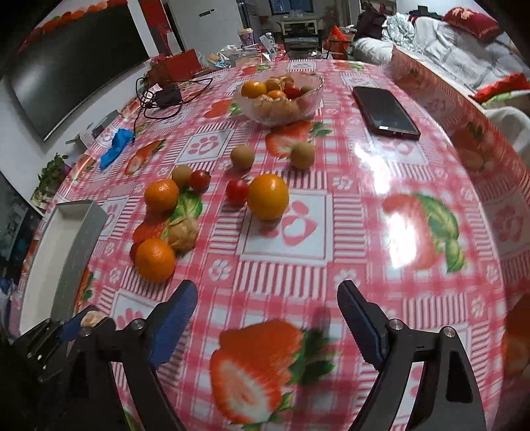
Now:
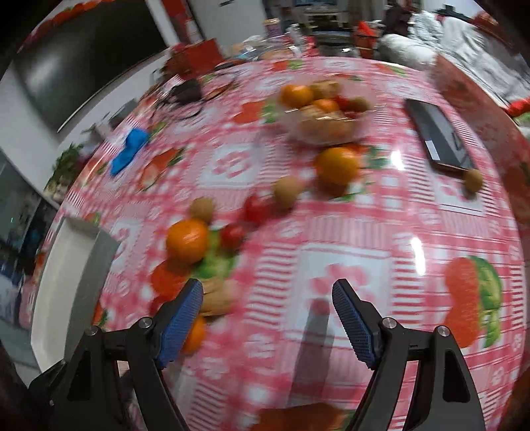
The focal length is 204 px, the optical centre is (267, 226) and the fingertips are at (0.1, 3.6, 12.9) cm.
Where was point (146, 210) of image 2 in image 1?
[131, 188]
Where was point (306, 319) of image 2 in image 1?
[259, 242]
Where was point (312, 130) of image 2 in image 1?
[264, 113]
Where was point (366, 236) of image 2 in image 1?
[308, 181]
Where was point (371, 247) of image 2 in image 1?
[312, 188]
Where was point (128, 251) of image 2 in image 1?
[115, 221]
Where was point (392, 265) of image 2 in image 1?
[331, 199]
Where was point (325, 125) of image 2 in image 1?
[274, 108]
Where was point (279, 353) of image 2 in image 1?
[237, 273]
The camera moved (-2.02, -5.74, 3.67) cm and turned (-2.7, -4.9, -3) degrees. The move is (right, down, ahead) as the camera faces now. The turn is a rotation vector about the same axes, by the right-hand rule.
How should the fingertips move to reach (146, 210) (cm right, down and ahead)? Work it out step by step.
Same point in image 1: (131, 188)
Lens distortion: too large to triangulate
Estimated depth ≈ 22.3 cm
Right of the camera ≈ -15.1 cm
Down from the camera ≈ -2.0 cm
Offset = (right, down, depth) - fingertips = (-15.1, -2.0, 22.3) - (0.1, 3.6, 12.9) = (-15.2, -5.6, 9.4) cm
Would the fingertips close on that exact spot? no
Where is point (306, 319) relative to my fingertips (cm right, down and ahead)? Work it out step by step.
Same point in image 1: (259, 242)
Lens distortion: small
With the camera's turn undone = (259, 242) rotated by (2.7, 4.9, 3) degrees = (276, 232)
Parallax in y = 232 - 319 = -87 px
Pixels from centre = 232 - 226 = 6 px
Depth = (focal length × move down - pixels from centre × move ahead) / parallax = (204 × (-5.74) - 6 × 3.67) / (-87) = (-1170.96 - 22.02) / (-87) = -1192.98 / (-87) = 13.7 cm
Right of the camera ≈ 2.9 cm
Down from the camera ≈ 6.8 cm
Offset = (right, down, depth) - fingertips = (2.9, 6.8, 13.7) - (0.1, 3.6, 12.9) = (2.8, 3.2, 0.8) cm
Would the fingertips close on that exact spot? no
